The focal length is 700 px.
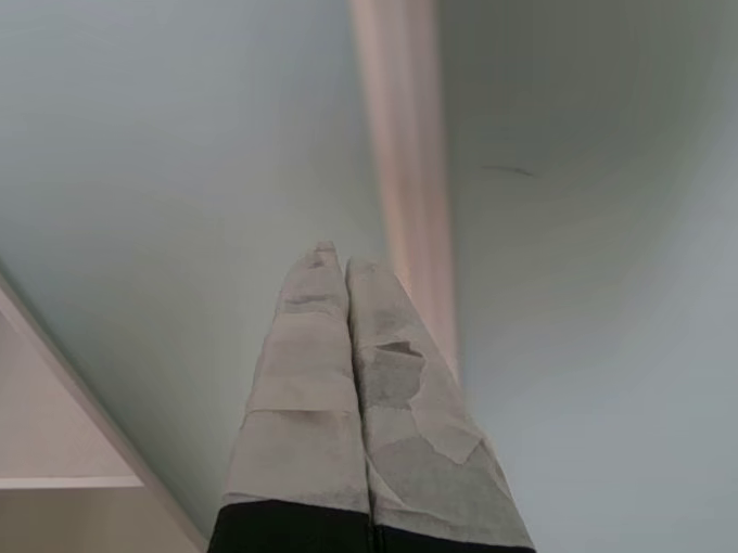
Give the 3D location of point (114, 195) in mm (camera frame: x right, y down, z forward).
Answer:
(-83, -27, 223)

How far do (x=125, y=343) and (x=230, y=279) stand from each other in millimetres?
73

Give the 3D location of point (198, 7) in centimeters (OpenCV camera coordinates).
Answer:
(-4.2, -6.7, 17.2)

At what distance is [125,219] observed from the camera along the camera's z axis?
9.08 inches

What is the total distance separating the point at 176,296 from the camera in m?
0.262

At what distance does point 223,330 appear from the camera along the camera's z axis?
274mm

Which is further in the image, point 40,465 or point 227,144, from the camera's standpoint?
point 40,465

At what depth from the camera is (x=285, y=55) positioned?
180mm

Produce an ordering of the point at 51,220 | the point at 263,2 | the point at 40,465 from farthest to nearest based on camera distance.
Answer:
1. the point at 40,465
2. the point at 51,220
3. the point at 263,2

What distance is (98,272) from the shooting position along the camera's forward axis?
0.835 feet

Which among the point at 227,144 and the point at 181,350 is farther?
the point at 181,350

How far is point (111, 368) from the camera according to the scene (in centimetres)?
30.7

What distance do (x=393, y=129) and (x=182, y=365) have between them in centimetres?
15.9

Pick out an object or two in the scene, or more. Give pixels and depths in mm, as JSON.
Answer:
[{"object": "frame strip", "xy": [403, 136], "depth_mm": 190}]

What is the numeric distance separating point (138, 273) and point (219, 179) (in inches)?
2.51

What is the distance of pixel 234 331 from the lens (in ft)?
0.896

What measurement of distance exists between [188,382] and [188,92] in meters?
0.157

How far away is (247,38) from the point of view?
17.7 centimetres
